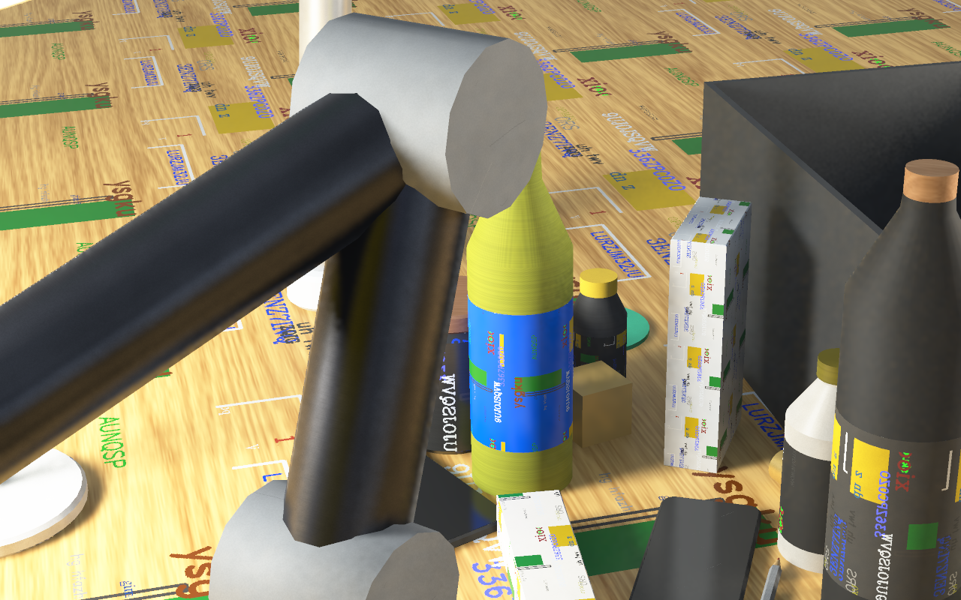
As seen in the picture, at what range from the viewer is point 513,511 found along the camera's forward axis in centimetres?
116.4

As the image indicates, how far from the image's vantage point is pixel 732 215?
124.8 cm

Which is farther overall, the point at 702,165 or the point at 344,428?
the point at 702,165

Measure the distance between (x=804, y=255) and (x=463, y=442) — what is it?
0.294 metres

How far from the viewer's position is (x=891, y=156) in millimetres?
1498

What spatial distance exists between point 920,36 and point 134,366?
1.806 m

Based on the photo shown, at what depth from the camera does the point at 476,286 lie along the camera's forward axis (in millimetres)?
1190

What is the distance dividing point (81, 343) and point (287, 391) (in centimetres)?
65.5

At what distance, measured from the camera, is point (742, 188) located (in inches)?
53.93

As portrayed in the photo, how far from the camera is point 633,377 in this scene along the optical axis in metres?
1.420

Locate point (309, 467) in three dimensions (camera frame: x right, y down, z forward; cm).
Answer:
(-8.6, 8.4, 84.8)

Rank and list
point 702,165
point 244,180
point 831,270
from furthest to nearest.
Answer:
point 702,165 → point 831,270 → point 244,180

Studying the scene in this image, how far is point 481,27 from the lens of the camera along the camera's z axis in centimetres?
244.3

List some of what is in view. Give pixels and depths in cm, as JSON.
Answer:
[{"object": "box", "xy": [706, 332], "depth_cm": 122.7}]

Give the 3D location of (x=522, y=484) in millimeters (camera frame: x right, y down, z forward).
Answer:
(31, 136, 1237)

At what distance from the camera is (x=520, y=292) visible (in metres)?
1.174

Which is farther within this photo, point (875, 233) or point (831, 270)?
point (831, 270)

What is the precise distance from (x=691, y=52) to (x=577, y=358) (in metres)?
1.040
